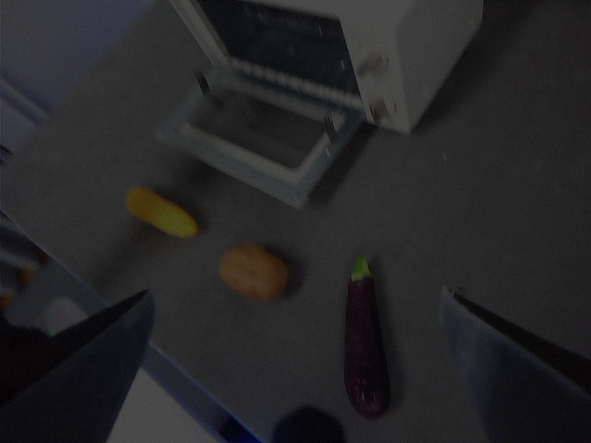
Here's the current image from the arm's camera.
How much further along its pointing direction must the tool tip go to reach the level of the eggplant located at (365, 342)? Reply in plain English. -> Along where the gripper points, the separation between its tips and the eggplant located at (365, 342) is 25 cm.
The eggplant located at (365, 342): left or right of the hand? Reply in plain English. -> The eggplant located at (365, 342) lies to the gripper's right.
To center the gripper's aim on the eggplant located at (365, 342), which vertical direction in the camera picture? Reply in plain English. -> In the camera picture, the vertical way to aim at the eggplant located at (365, 342) is down.
